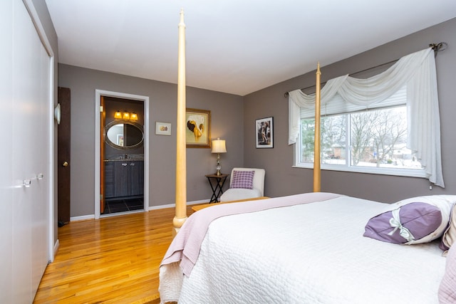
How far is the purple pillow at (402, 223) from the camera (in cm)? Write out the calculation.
Endpoints: (363, 235), (441, 212)
True size ~ 34.7 cm
Size in the image = sqrt((441 - 363)**2 + (235 - 212)**2) = 81 px
Focal length ~ 220 px
Depth = focal length * true size / size in the image = 220 * 34.7 / 81 = 94.2 cm
